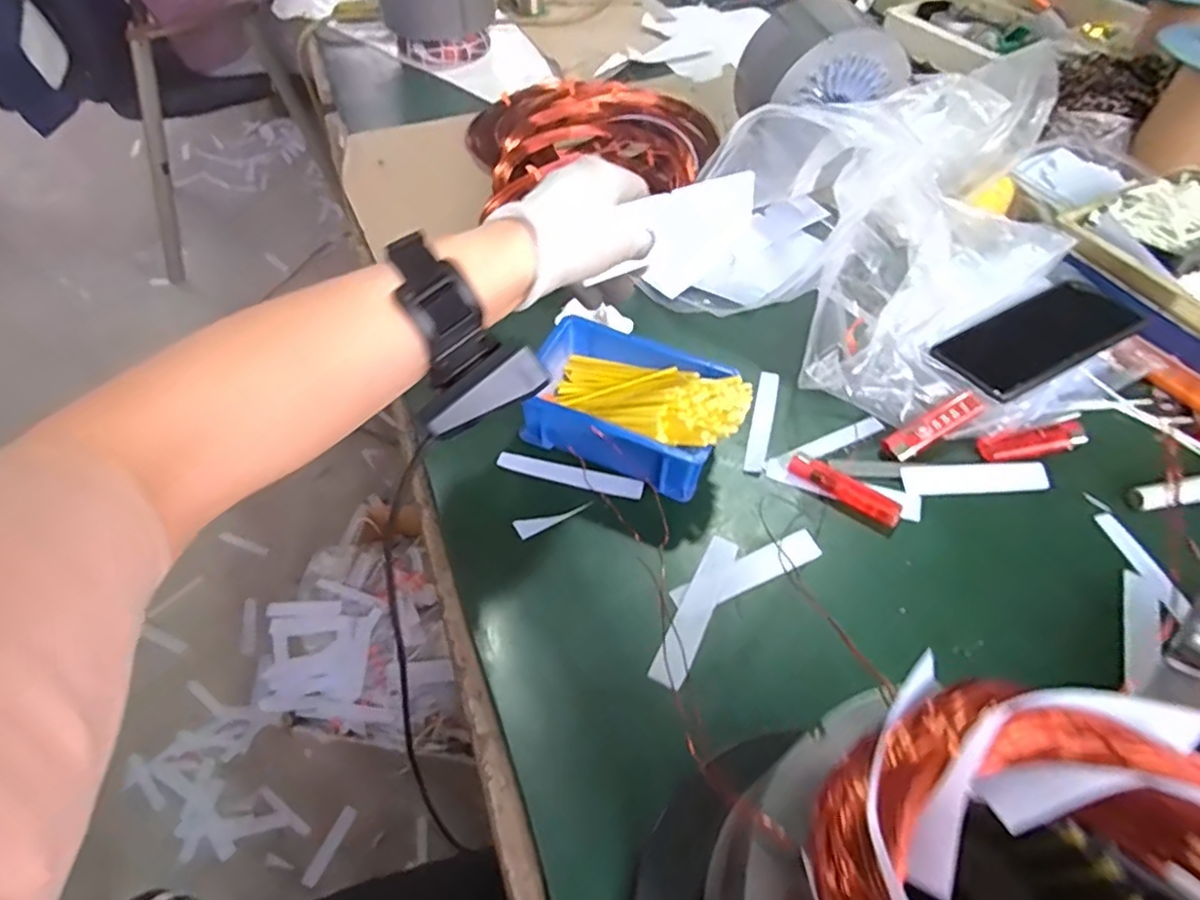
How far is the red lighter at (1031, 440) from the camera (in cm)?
50.6
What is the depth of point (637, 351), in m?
0.455
